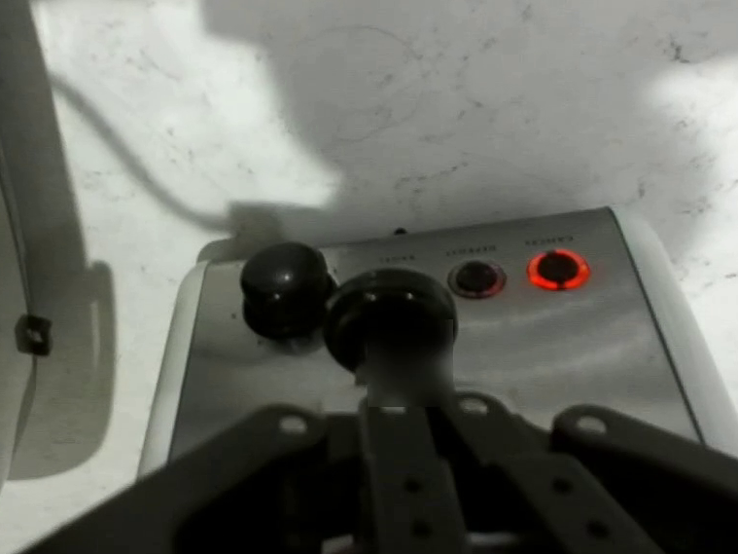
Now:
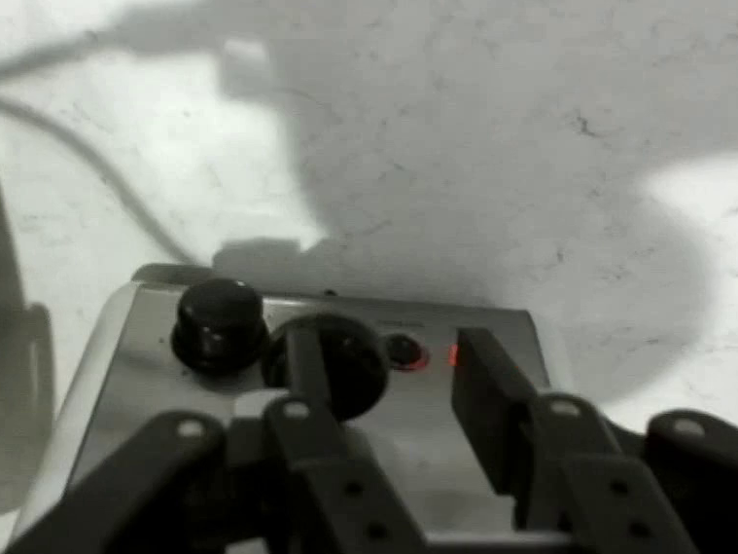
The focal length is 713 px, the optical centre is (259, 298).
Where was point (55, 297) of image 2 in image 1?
[118, 254]
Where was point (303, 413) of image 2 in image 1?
on the gripper
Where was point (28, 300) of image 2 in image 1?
[90, 258]
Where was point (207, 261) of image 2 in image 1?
[272, 216]
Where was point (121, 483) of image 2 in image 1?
on the gripper
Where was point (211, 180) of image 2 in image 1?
[281, 127]
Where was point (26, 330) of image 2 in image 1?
[88, 288]
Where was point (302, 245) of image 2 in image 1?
[372, 193]
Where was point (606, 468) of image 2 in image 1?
on the gripper
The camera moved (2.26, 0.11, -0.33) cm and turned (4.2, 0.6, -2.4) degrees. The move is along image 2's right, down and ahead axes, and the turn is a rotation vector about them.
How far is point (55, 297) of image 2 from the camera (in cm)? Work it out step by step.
Same point in image 1: (118, 254)
Lens distortion: small
Corrected for the turn = (118, 254) rotated by (-4.2, -0.6, 2.4) degrees = (111, 300)
Shift in x = 111 − 55 = 56 px
Pixels from centre = 111 − 259 = -148 px
Depth = (focal length × move right − pixels from centre × move ahead) ÷ shift = (713 × 2.26 − (-148) × (-0.33)) ÷ 56 = (1611.38 − 48.84) ÷ 56 = 1562.54 ÷ 56 = 27.9 cm
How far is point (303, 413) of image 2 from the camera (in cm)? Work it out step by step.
Same point in image 1: it moves with the camera, so can't triangulate
Depth ≈ 12.5 cm
